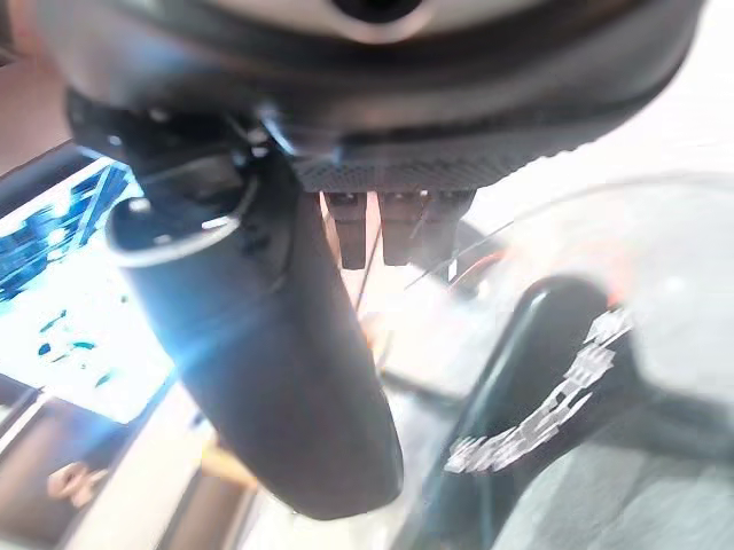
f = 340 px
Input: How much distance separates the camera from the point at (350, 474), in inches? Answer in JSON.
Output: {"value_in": 3.3}
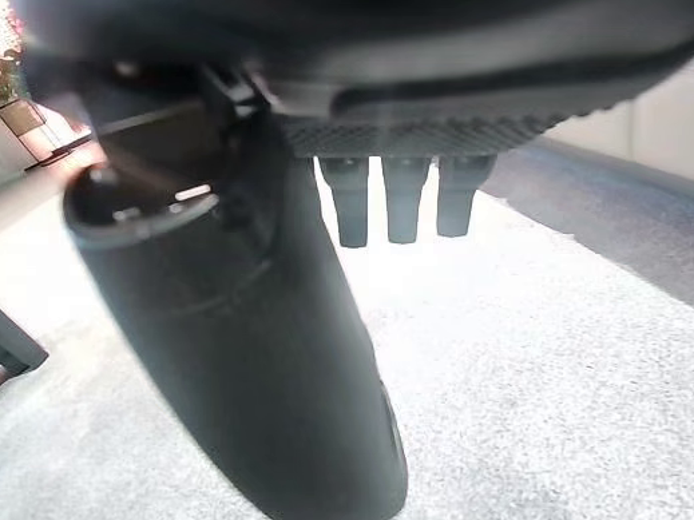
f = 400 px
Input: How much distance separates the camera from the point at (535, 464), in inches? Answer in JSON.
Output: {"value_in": 16.2}
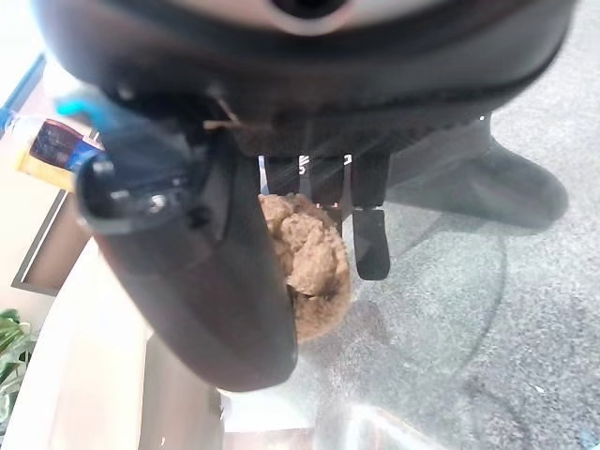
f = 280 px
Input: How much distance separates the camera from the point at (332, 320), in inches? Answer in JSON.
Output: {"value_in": 4.0}
